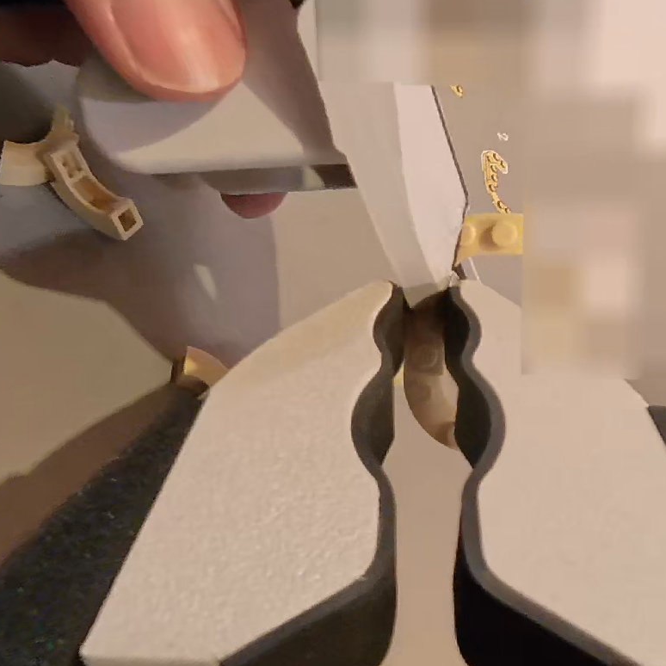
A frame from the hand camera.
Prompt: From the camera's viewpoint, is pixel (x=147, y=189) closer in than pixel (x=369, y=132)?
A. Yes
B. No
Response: B. No

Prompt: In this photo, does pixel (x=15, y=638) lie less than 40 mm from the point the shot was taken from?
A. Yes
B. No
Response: B. No

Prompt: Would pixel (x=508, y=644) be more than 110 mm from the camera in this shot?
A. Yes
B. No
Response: B. No

